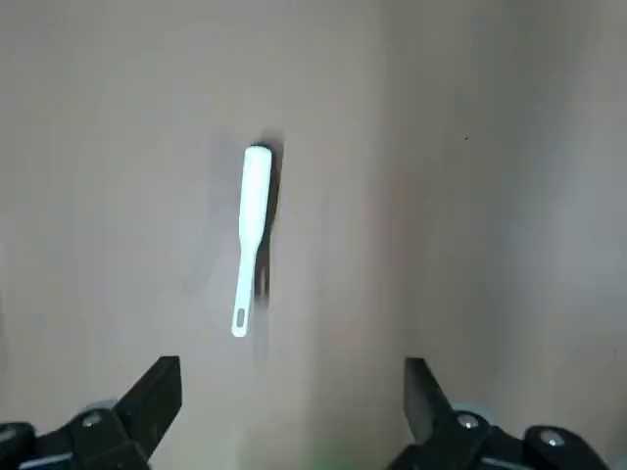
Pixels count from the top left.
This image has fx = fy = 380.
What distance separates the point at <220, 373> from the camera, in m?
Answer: 0.657 m.
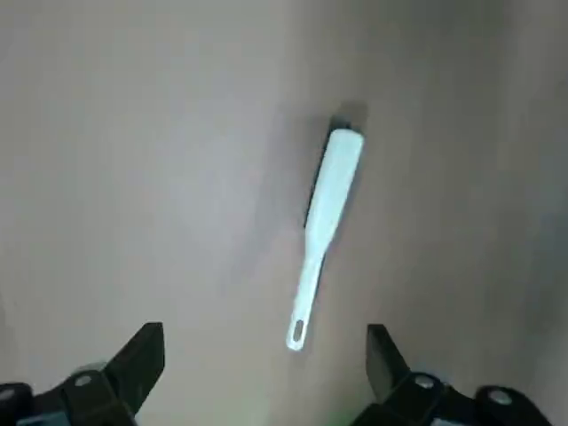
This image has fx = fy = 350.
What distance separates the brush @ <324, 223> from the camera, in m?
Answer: 0.440 m.
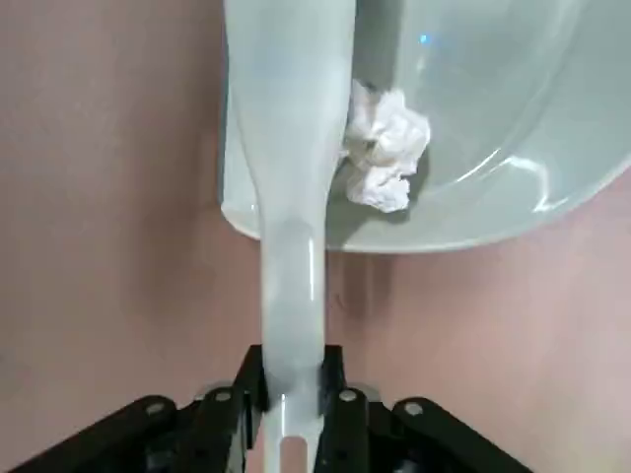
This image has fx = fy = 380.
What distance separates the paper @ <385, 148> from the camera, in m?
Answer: 0.170 m.
